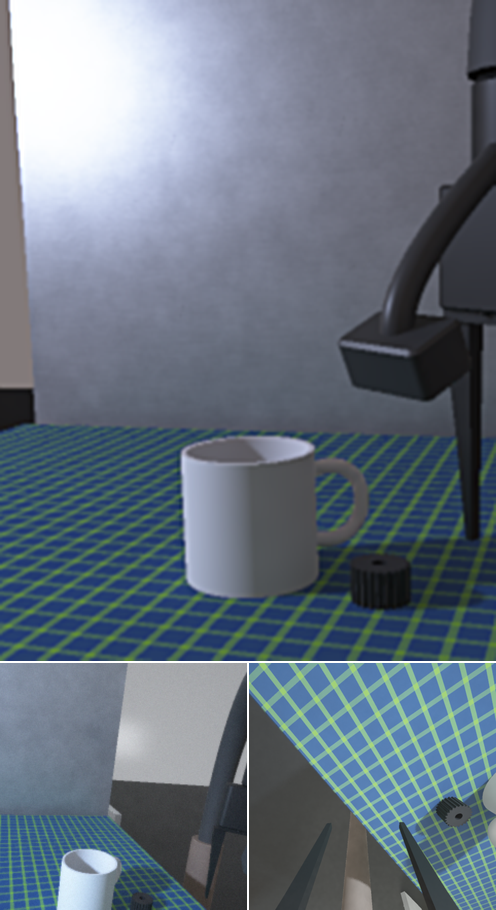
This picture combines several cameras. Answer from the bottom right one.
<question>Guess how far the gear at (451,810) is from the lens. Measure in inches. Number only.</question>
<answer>6.8</answer>
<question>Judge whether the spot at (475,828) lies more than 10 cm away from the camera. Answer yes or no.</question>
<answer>yes</answer>
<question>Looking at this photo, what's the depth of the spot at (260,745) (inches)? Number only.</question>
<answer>26.8</answer>
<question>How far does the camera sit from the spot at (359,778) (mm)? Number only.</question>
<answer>164</answer>
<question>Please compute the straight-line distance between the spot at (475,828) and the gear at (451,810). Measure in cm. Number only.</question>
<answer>9.3</answer>
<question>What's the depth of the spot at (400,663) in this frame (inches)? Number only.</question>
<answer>4.8</answer>
